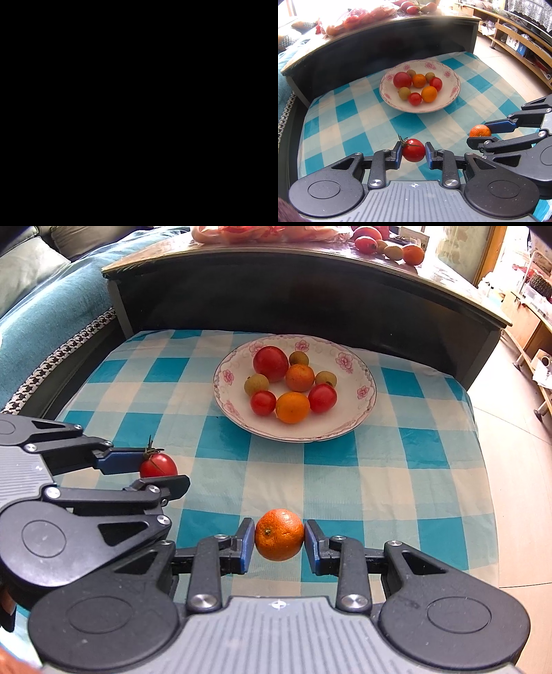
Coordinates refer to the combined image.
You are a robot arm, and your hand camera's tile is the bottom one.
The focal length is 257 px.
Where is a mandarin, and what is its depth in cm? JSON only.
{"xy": [279, 534], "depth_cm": 12.9}
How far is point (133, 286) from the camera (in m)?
0.293
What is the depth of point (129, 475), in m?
0.235
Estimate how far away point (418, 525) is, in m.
0.211
